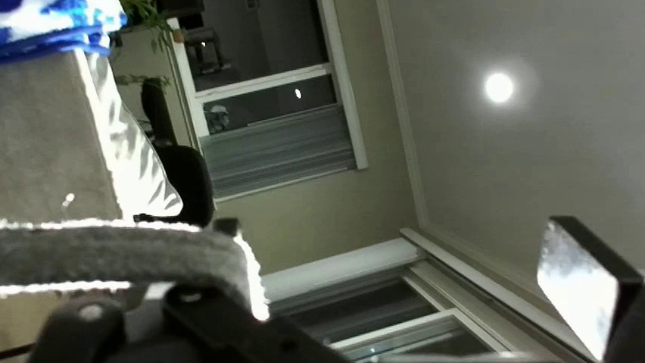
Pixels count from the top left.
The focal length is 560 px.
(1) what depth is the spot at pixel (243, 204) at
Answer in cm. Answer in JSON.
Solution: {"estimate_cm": 384.9}
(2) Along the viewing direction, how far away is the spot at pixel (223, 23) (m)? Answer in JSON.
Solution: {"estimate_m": 3.839}
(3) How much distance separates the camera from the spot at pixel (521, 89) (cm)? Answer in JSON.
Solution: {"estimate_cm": 262.9}
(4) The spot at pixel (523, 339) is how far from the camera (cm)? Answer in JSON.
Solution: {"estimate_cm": 261.7}
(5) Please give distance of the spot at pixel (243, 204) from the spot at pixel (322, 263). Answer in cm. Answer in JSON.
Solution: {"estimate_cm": 68.8}
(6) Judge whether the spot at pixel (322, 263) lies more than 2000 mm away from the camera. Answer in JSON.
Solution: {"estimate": true}
